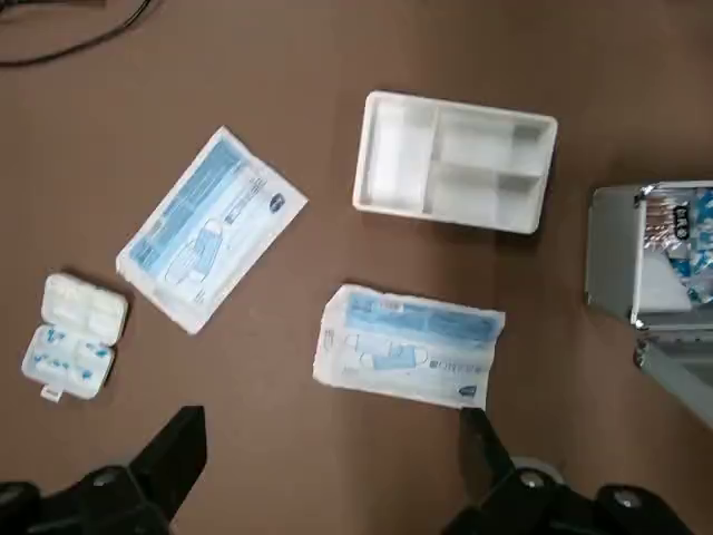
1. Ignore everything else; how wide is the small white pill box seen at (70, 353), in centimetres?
approximately 11.2 centimetres
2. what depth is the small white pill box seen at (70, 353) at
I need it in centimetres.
approximately 60.0 centimetres
